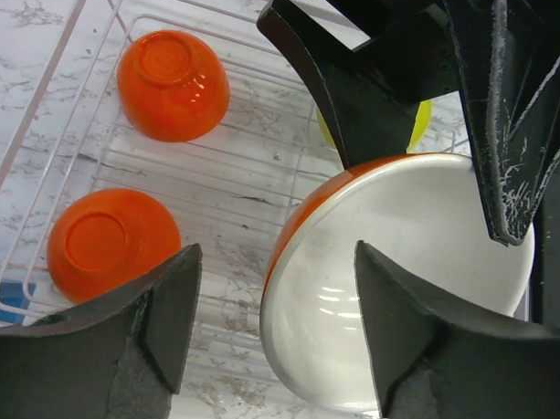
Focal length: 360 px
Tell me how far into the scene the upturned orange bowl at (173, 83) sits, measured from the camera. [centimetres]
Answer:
30.8 cm
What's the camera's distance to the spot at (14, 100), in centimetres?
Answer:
36.4 cm
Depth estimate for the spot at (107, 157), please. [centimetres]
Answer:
36.5 cm
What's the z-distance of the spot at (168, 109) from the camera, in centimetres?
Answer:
32.1 cm
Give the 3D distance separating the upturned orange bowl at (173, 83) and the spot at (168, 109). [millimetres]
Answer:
25 mm
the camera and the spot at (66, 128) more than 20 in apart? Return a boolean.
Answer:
false
